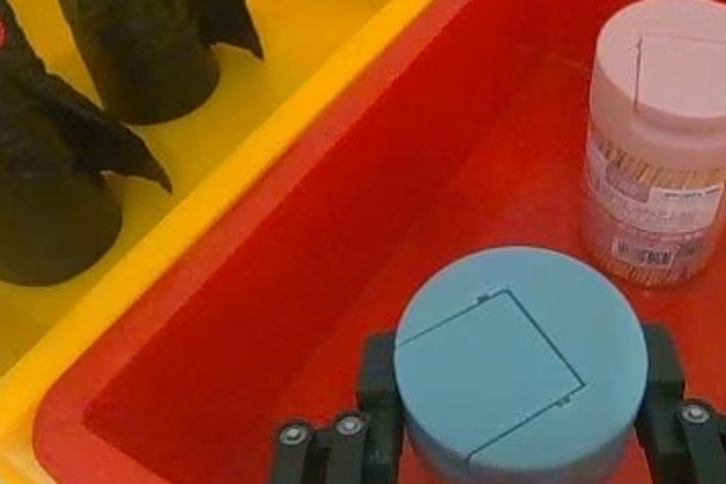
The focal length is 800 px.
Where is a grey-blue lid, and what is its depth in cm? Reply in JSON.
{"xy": [519, 344], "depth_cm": 15.5}
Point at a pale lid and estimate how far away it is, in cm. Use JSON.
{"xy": [688, 66], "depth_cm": 21.0}
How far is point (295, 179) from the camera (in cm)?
20.3
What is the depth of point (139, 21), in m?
0.276
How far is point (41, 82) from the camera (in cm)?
22.4
